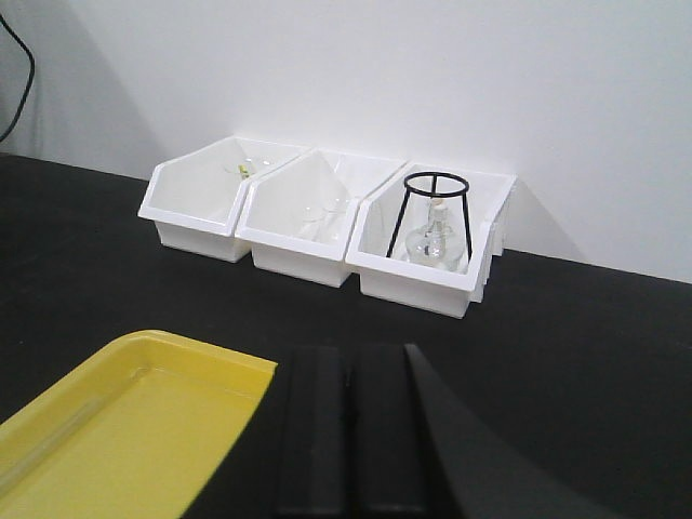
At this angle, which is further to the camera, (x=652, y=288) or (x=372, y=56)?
(x=372, y=56)

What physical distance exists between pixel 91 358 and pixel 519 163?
0.577 meters

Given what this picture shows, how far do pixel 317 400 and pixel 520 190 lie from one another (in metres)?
0.716

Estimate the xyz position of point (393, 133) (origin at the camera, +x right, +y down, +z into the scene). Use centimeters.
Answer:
(7.0, -16.4, 79.9)

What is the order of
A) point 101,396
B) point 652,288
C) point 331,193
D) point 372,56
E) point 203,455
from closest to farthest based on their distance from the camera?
point 203,455, point 101,396, point 652,288, point 372,56, point 331,193

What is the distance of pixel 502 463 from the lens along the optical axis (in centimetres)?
7.5

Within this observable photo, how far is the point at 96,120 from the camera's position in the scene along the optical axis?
3.400 ft

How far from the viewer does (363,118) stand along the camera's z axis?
2.654 feet

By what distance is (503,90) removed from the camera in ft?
2.331

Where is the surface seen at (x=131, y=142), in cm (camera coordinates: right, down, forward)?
(-40.9, -19.2, 102.4)

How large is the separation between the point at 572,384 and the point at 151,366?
41.9 cm

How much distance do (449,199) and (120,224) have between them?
20.89 inches

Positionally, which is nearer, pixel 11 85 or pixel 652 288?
pixel 652 288

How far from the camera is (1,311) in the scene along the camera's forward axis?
24.98 inches

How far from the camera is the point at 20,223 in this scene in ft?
2.819

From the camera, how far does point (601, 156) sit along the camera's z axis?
2.280 ft

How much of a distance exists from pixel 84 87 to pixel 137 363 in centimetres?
69.3

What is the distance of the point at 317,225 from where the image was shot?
835 mm

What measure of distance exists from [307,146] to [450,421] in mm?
808

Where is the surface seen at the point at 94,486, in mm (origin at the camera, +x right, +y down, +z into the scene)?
(-195, 189, 417)

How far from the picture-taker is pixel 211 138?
943 mm

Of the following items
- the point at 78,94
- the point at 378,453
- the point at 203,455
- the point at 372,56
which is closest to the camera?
the point at 378,453

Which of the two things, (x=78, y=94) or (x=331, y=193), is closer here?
(x=331, y=193)
